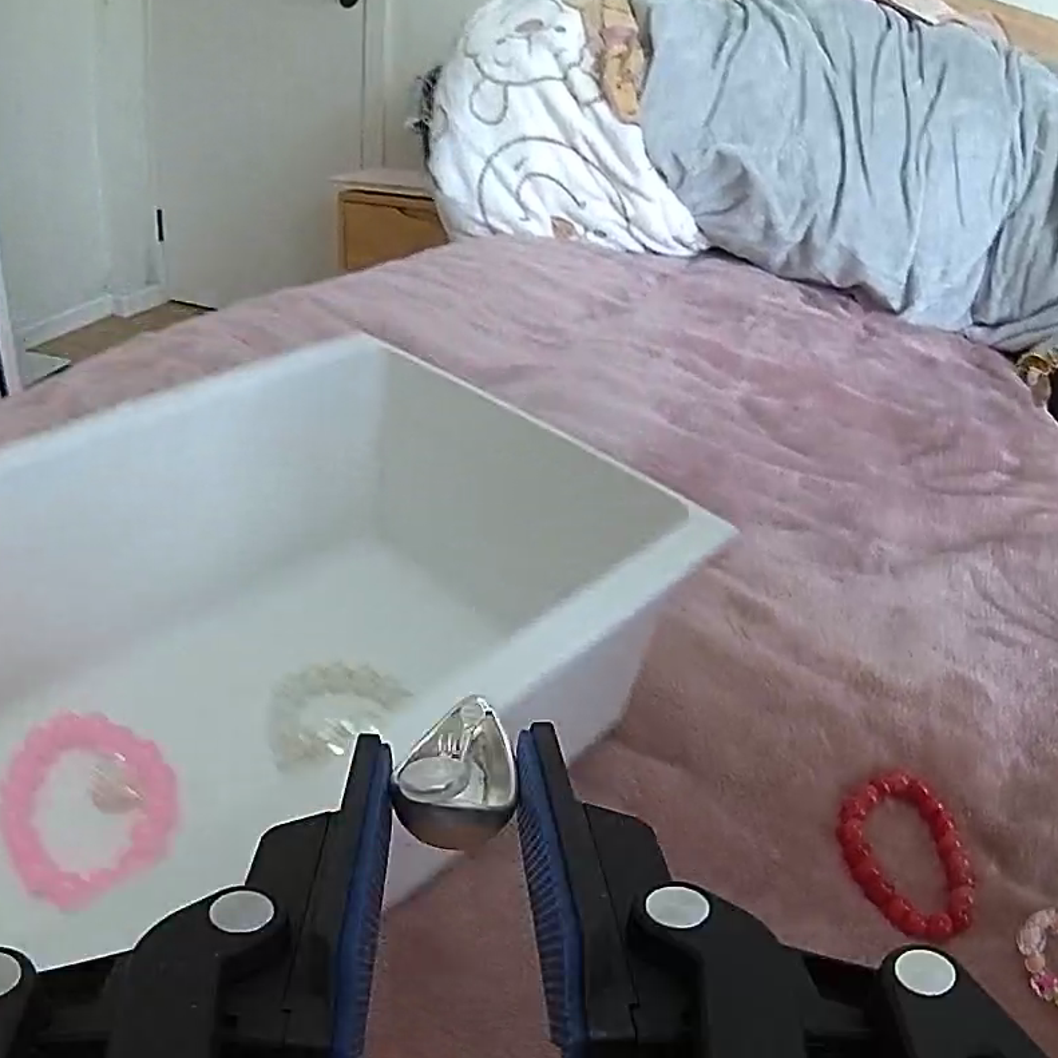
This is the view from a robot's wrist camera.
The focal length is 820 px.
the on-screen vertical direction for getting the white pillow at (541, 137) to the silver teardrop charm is down
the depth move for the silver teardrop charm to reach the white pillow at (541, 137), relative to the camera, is farther
